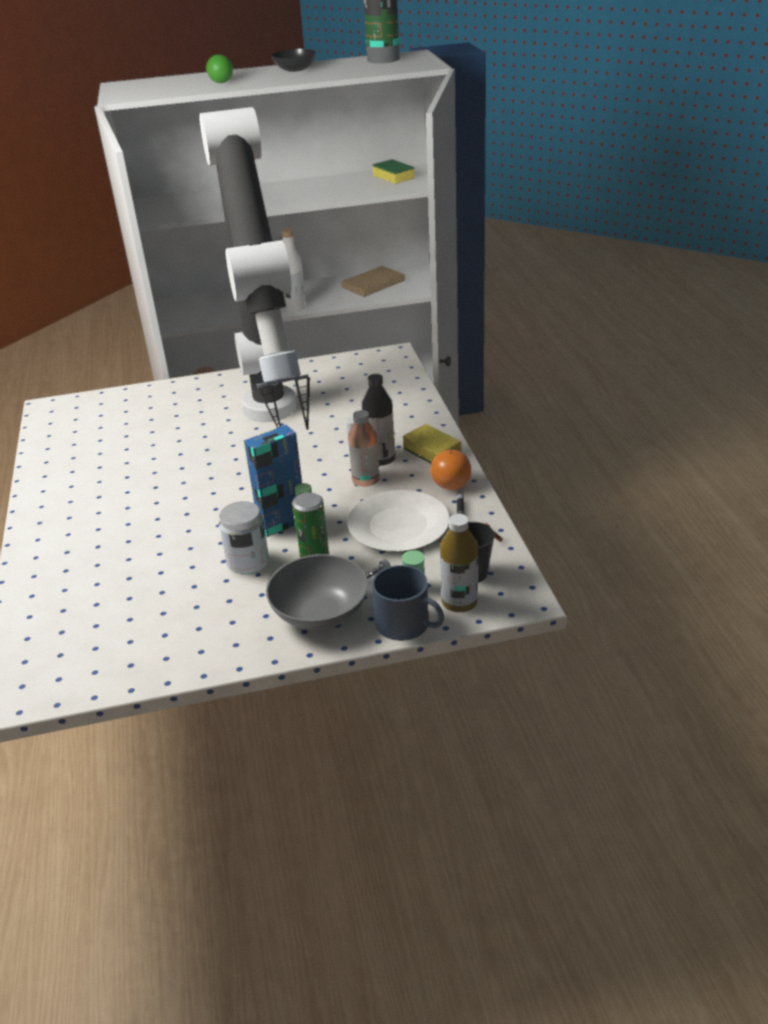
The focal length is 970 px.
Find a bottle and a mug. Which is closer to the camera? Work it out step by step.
Bottle: pixel (363, 451), depth ≈ 186.7 cm
Mug: pixel (404, 612), depth ≈ 152.1 cm
Compare the depths: 152.1 < 186.7
Answer: mug
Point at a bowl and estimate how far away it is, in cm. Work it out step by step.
Pixel: (317, 591)
Endpoints: (266, 592), (365, 592)
Size in pixels = 365 − 266 = 99 px
True size ≈ 16.4 cm
Depth = focal length × true size ÷ size in pixels = 970 × 16.4 ÷ 99 = 160.7 cm
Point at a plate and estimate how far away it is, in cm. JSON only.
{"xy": [398, 520], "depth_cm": 181.3}
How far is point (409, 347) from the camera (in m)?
2.40
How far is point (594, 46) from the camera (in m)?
4.41
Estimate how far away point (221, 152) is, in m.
1.80
